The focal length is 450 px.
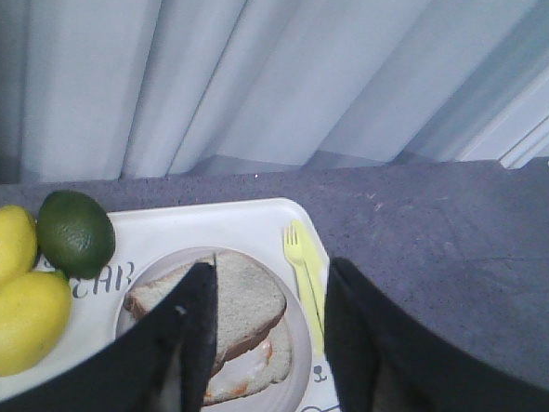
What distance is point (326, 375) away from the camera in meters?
0.495

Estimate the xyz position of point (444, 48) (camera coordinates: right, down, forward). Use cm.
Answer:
(22.3, -20.6, 59.3)

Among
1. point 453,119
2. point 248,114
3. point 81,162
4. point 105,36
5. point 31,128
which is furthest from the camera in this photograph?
point 453,119

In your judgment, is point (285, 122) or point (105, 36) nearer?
point (105, 36)

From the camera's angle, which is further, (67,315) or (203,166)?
(203,166)

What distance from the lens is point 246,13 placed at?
1.365ft

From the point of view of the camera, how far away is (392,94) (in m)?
0.640

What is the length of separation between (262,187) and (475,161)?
0.472 meters

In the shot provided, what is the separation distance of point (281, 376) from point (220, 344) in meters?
0.085

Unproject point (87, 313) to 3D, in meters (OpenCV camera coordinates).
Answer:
(-0.174, 0.100, 0.432)

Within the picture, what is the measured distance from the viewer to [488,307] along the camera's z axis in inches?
25.70

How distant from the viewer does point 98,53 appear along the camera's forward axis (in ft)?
1.272

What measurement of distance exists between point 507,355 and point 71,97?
0.606m

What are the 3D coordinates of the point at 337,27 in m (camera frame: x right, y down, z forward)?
(0.069, -0.195, 0.493)

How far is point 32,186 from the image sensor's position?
485mm

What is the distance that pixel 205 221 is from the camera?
21.49 inches

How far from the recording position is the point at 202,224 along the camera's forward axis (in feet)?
1.777

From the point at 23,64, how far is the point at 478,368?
451 millimetres

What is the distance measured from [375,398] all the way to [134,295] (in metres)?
0.371

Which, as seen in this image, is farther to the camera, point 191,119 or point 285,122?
point 285,122

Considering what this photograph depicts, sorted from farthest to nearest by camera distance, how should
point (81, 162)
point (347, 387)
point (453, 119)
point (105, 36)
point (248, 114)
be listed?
point (453, 119)
point (248, 114)
point (81, 162)
point (105, 36)
point (347, 387)

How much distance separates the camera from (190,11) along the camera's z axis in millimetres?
394

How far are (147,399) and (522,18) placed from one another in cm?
68.6
